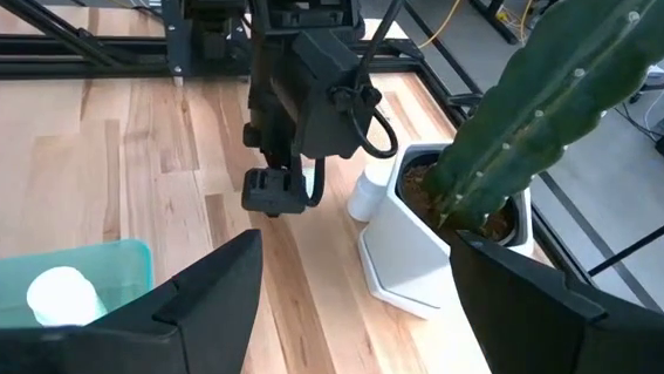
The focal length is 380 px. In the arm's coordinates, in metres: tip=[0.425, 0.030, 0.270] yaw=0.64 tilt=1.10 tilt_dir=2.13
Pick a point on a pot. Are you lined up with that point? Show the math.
Pot: pixel (404, 252)
Going straight down, the gripper lands: below the picture
Error right in the picture ≈ 0.088 m
Error up in the picture ≈ 0.117 m
Picture right, in the arm's axes = (cos(yaw), sin(yaw)) = (cos(0.64), sin(0.64)) = (0.802, 0.597)
Picture up, in the arm's axes = (-sin(yaw), cos(yaw)) = (-0.597, 0.802)
Move = error right * picture right + error up * picture up = 0.088 * (0.802, 0.597) + 0.117 * (-0.597, 0.802) = (0.001, 0.146) m
Goal = tip + move = (0.425, 0.030) + (0.001, 0.146) = (0.426, 0.176) m
Distance to move = sqrt(0.001^2 + 0.146^2) = 0.146 m
Lined up (within 0.02 m)? 0.146 >= 0.02, so no
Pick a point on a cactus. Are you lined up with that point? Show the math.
Cactus: pixel (620, 24)
Going straight down, the gripper lands: below the picture
Error right in the picture ≈ 0.141 m
Error up in the picture ≈ 0.132 m
Picture right, in the arm's axes = (cos(yaw), sin(yaw)) = (cos(0.64), sin(0.64)) = (0.802, 0.597)
Picture up, in the arm's axes = (-sin(yaw), cos(yaw)) = (-0.597, 0.802)
Move = error right * picture right + error up * picture up = 0.141 * (0.802, 0.597) + 0.132 * (-0.597, 0.802) = (0.034, 0.190) m
Goal = tip + move = (0.425, 0.030) + (0.034, 0.190) = (0.459, 0.220) m
Distance to move = sqrt(0.034^2 + 0.190^2) = 0.193 m
Lined up (within 0.02 m)? 0.193 >= 0.02, so no
